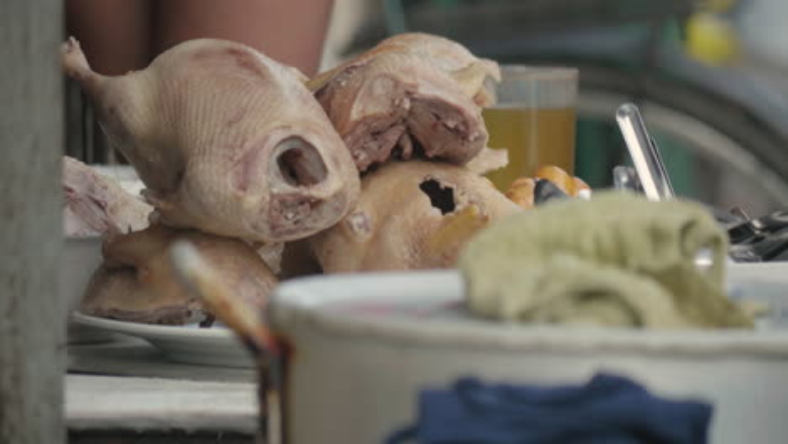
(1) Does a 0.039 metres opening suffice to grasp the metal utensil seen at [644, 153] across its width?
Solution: Yes
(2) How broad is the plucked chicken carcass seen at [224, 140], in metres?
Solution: Close to 0.15 metres.
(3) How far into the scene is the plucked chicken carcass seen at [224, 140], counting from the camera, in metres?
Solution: The depth is 1.86 metres.
